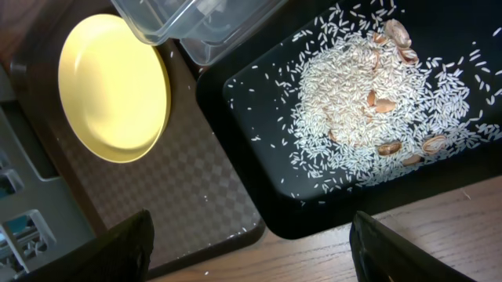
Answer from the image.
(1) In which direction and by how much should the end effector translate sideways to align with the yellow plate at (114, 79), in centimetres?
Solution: Left by 18.1 cm
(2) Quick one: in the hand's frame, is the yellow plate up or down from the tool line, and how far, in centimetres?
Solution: Up by 0.5 cm
